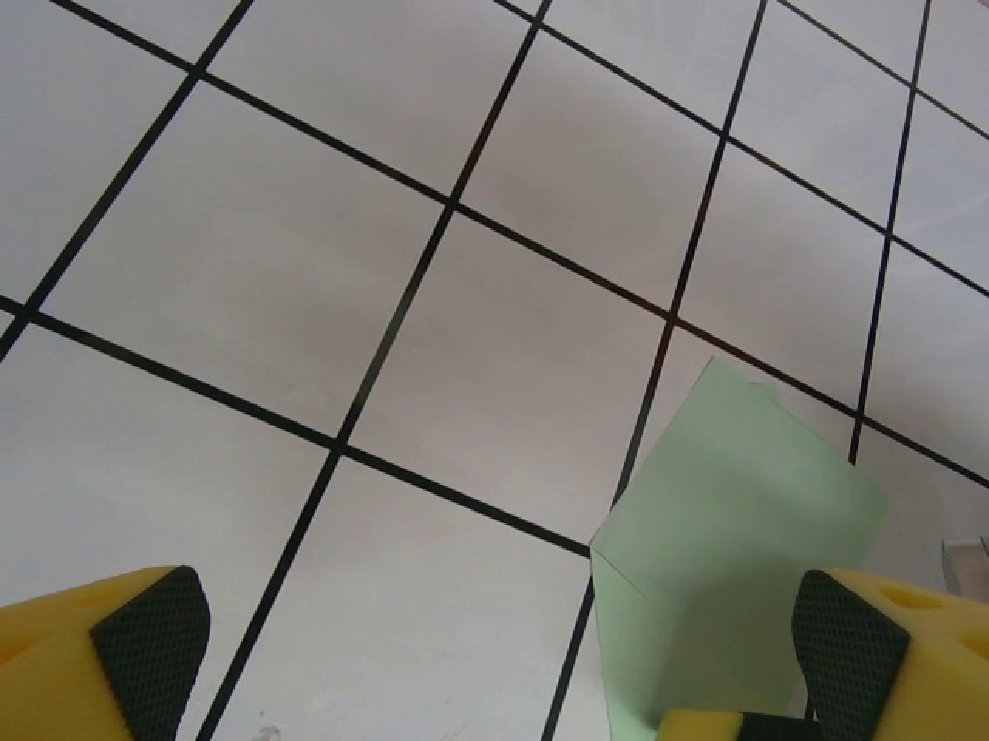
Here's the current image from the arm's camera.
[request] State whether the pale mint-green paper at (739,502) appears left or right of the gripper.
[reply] I'm going with right.
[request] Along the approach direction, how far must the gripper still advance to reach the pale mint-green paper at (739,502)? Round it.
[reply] That'd be 5 in.
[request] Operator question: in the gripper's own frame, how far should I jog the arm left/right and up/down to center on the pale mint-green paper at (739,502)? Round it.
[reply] Move 4 in right and 3 in down.
